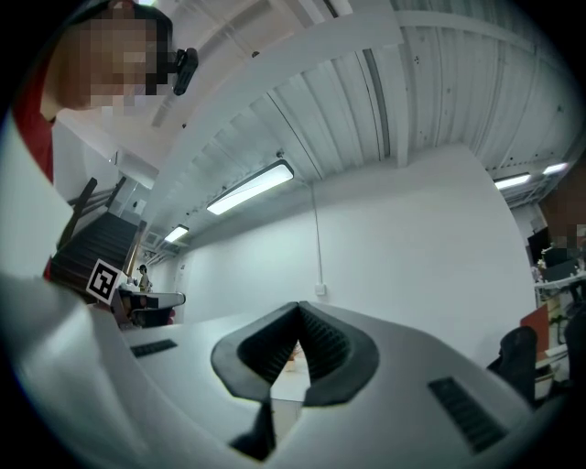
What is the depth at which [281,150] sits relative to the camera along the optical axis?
1.321m

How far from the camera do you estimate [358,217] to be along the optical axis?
1260 millimetres

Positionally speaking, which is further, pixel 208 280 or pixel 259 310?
pixel 208 280

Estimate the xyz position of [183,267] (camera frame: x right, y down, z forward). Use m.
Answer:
(-2.853, 0.906, 2.882)

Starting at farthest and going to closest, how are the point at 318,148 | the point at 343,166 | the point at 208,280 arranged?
1. the point at 208,280
2. the point at 343,166
3. the point at 318,148

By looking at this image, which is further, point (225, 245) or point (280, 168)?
point (225, 245)

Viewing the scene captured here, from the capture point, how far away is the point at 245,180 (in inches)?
48.93

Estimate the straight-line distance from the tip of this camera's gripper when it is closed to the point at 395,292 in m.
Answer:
1.166

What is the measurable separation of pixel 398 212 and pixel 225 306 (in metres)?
2.343

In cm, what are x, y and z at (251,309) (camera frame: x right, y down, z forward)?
(-52.2, 90.4, 145.7)

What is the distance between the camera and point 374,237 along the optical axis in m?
1.121

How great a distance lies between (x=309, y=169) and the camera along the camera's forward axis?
61.24 inches

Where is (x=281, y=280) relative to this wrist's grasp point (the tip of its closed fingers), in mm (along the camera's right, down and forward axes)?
(-143, 462, 1307)

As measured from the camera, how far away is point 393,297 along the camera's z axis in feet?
2.858

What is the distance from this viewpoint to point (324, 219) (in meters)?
1.440

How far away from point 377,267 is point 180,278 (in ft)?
13.324

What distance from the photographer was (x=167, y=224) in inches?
102.18

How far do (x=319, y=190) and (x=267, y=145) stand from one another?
781 mm

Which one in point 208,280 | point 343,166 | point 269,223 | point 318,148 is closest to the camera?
point 318,148

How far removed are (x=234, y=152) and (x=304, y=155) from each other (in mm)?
755

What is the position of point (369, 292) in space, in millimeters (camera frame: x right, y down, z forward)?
(589, 482, 974)

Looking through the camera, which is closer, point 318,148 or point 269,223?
point 318,148

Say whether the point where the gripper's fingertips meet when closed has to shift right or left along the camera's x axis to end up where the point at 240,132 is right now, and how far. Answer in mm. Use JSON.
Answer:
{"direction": "left", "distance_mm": 522}

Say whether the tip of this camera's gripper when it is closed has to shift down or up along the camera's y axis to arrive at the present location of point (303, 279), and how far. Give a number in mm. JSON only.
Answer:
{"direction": "down", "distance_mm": 410}

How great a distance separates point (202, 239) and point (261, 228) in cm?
189.9

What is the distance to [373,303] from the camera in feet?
3.046

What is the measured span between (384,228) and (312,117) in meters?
1.173
